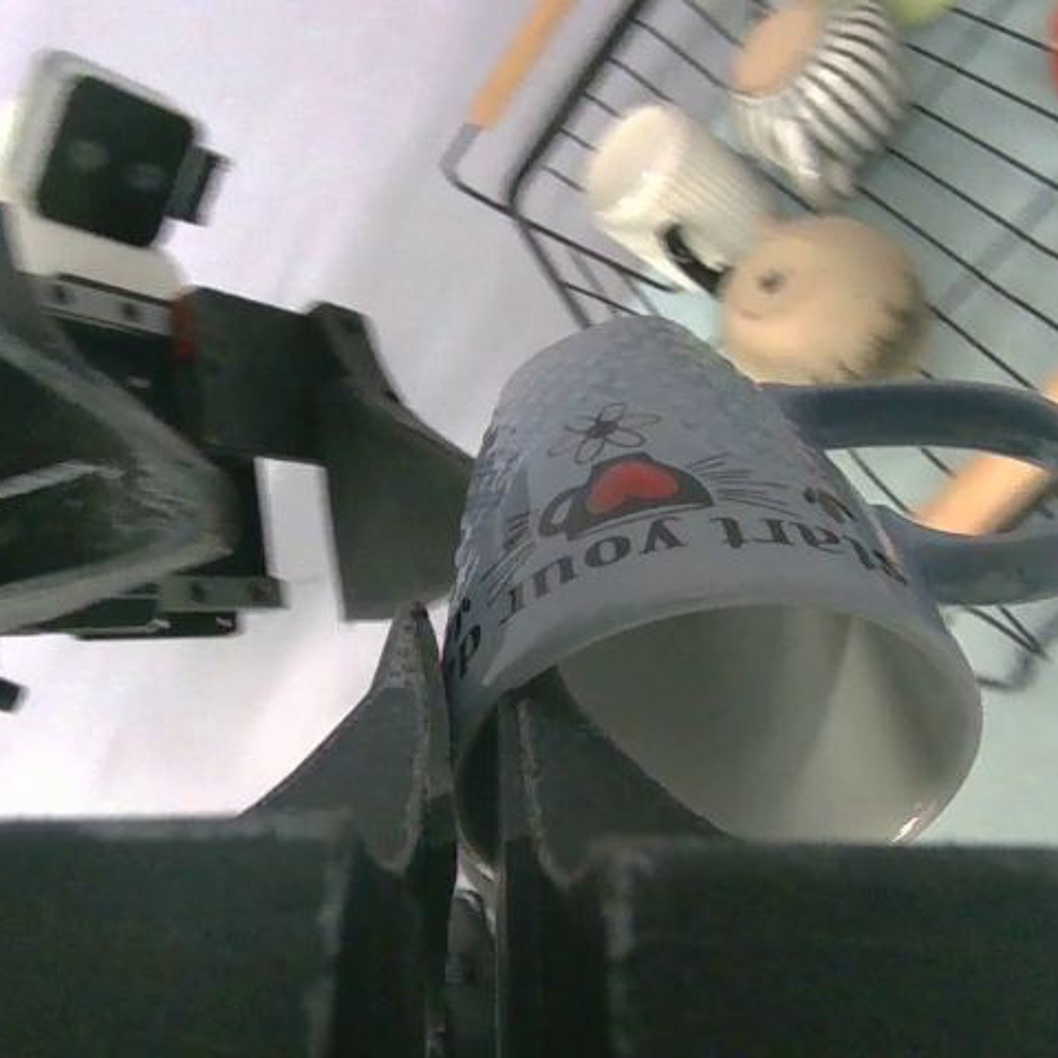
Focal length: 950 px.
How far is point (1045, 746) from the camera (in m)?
0.418
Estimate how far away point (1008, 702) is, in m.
0.436
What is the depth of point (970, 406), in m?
0.143
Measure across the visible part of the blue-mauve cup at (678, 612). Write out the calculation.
Actual span ≈ 6.4 cm
Edges: (460, 569), (968, 669)
Span in the image = √((968 - 460)² + (669 - 569)²) = 518 px
